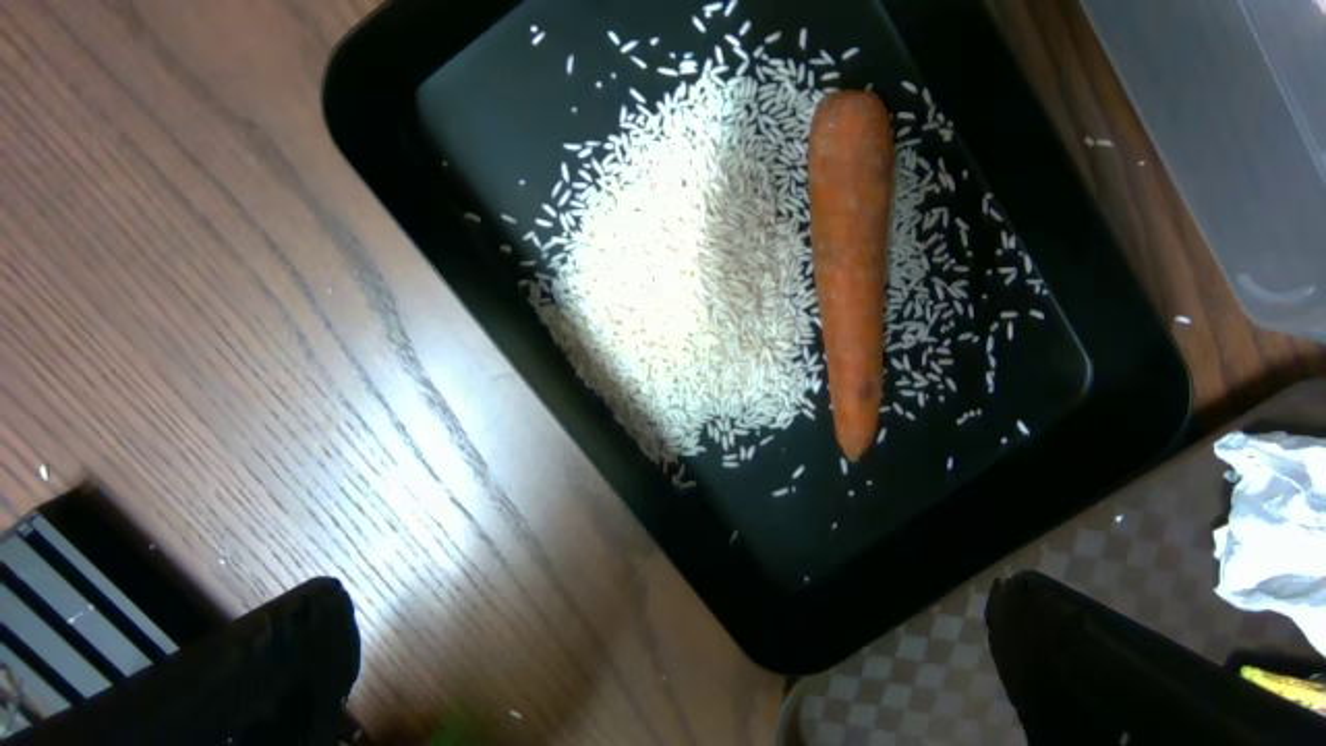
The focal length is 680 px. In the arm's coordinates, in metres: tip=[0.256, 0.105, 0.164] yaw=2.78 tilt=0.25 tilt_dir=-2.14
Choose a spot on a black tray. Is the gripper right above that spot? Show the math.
Black tray: pixel (444, 92)
Spot straight below the gripper: (642, 369)
Offset right in the picture ≈ -0.071 m
Offset up in the picture ≈ 0.099 m
Picture right, in the arm's axes = (cos(yaw), sin(yaw)) = (cos(2.78), sin(2.78)) = (-0.935, 0.354)
Picture up, in the arm's axes = (-sin(yaw), cos(yaw)) = (-0.354, -0.935)
Move = offset right · picture right + offset up · picture up = -0.071 · (-0.935, 0.354) + 0.099 · (-0.354, -0.935) = (0.031, -0.118) m
Goal = tip + move = (0.256, 0.105) + (0.031, -0.118) = (0.287, -0.013) m
Length of the move = √(0.031² + (-0.118)²) = 0.122 m
Lined up (within 0.02 m)? 0.122 ≥ 0.02, so no
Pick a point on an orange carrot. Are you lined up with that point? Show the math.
Orange carrot: pixel (850, 125)
Spot straight below the gripper: (642, 369)
Offset right in the picture ≈ 0.066 m
Offset up in the picture ≈ 0.087 m
Picture right, in the arm's axes = (cos(yaw), sin(yaw)) = (cos(2.78), sin(2.78)) = (-0.935, 0.354)
Picture up, in the arm's axes = (-sin(yaw), cos(yaw)) = (-0.354, -0.935)
Move = offset right · picture right + offset up · picture up = 0.066 · (-0.935, 0.354) + 0.087 · (-0.354, -0.935) = (-0.093, -0.058) m
Goal = tip + move = (0.256, 0.105) + (-0.093, -0.058) = (0.163, 0.047) m
Length of the move = √((-0.093)² + (-0.058)²) = 0.110 m
Lined up (within 0.02 m)? 0.110 ≥ 0.02, so no
